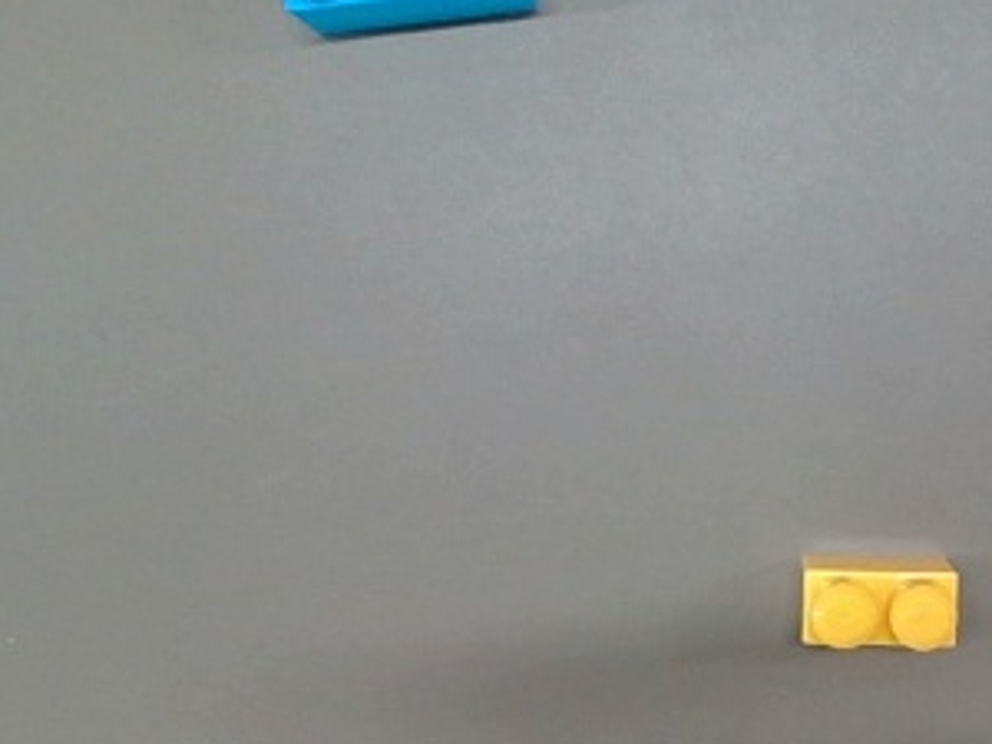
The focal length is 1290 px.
**Question:** Would you say the yellow block at pixel 861,600 is narrower than 2 centimeters?
A) No B) Yes
**Answer:** A

**Question:** Would moving the yellow block at pixel 861,600 left or right bring it to the horizontal centre of the image?
A) left B) right
**Answer:** A

